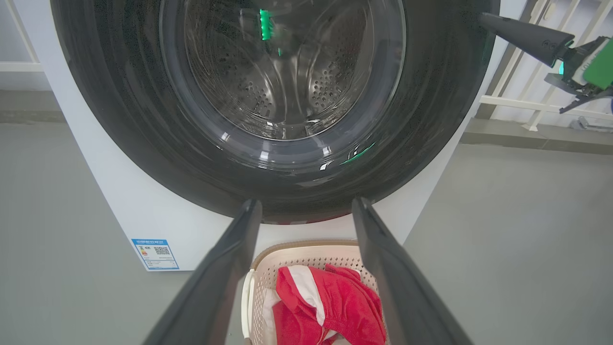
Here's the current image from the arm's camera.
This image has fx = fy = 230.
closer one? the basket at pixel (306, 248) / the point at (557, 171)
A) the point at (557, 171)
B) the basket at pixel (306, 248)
B) the basket at pixel (306, 248)
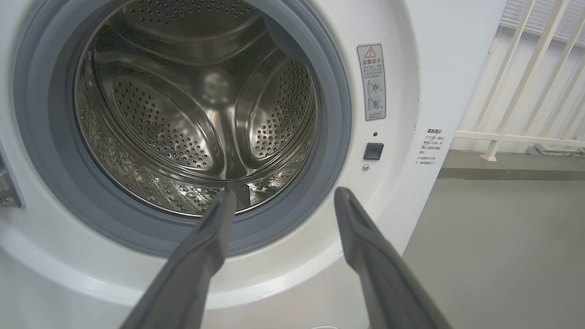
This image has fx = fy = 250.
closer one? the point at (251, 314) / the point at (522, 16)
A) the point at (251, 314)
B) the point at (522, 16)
A) the point at (251, 314)
